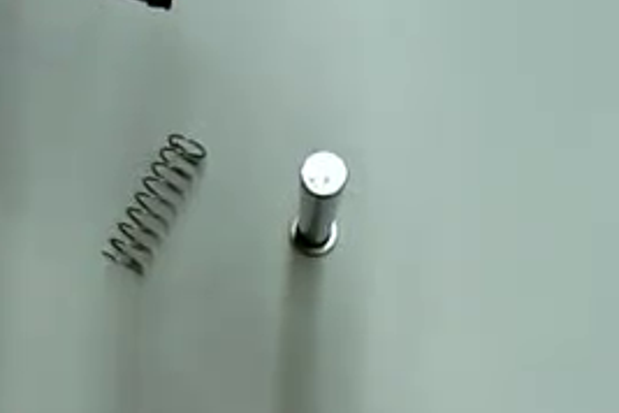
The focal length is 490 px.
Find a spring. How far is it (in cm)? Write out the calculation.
Location: (163, 189)
Edge pixels: (122, 265), (190, 138)
Size in the image = sqrt((190 - 122)^2 + (265 - 138)^2) = 144 px
Physical size ≈ 5.5 cm
Distance = focal length * physical size / size in the image = 490 * 5.5 / 144 = 18.7 cm
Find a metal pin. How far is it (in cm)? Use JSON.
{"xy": [323, 172], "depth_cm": 11.8}
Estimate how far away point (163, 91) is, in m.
0.186
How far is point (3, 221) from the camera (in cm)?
17.5
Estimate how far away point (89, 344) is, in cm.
16.8
